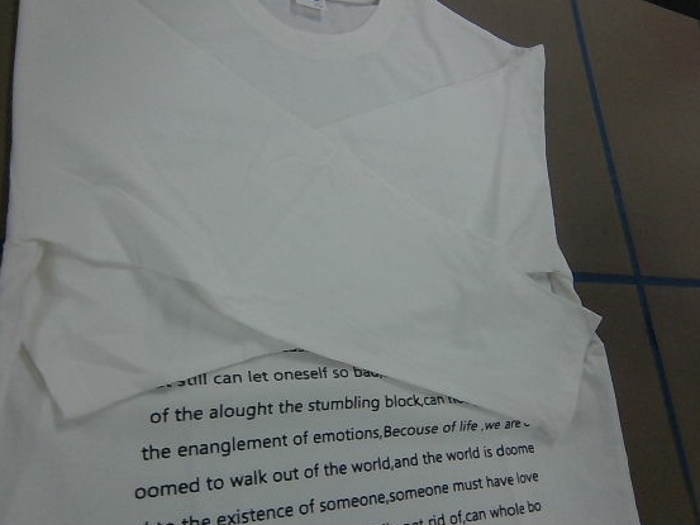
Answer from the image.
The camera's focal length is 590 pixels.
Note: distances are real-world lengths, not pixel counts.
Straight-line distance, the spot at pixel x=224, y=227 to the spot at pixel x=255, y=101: 11.8 centimeters.
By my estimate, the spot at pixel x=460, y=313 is 50.1 centimeters from the camera.
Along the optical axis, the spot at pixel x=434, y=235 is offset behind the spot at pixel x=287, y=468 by 11.2 centimeters.
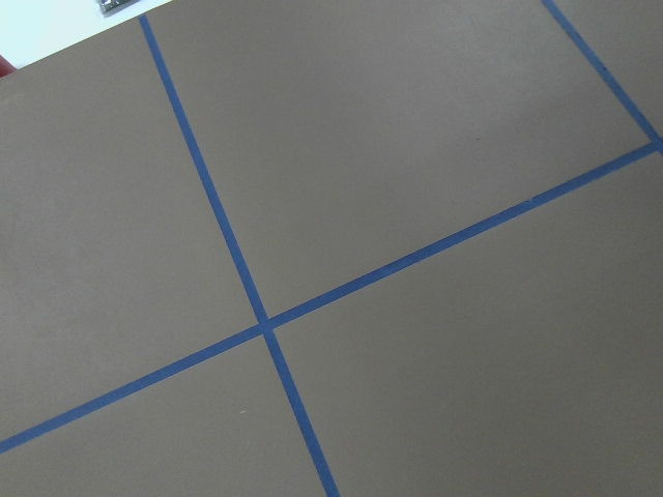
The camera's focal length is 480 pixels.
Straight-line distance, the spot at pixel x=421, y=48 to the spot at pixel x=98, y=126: 35.2 centimeters.
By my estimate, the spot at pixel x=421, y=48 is 50.2 centimeters from the camera.
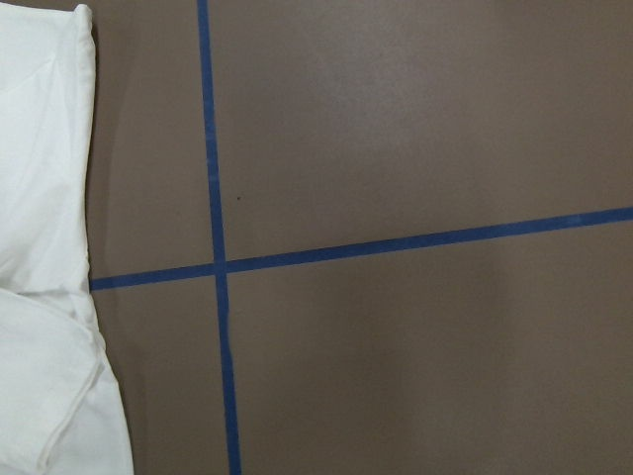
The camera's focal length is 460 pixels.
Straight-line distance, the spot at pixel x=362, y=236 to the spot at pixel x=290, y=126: 11.4 centimeters.
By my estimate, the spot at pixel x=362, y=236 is 36.9 centimeters from the camera.
